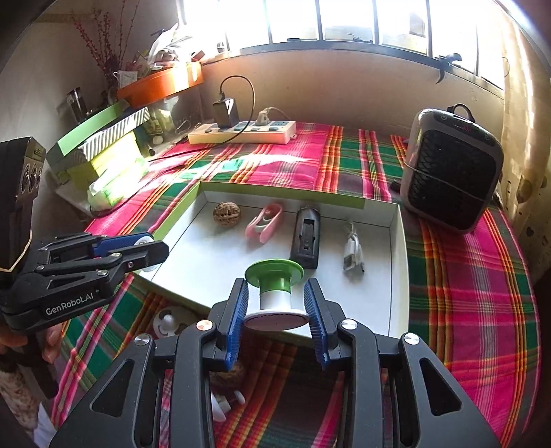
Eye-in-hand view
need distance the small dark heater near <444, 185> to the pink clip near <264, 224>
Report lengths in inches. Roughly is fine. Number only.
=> 8
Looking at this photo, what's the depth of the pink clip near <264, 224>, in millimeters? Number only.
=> 228
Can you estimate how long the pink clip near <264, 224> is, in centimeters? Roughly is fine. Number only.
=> 4
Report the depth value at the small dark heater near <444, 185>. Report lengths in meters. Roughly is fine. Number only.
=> 0.17
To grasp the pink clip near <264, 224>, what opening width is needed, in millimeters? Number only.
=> 24
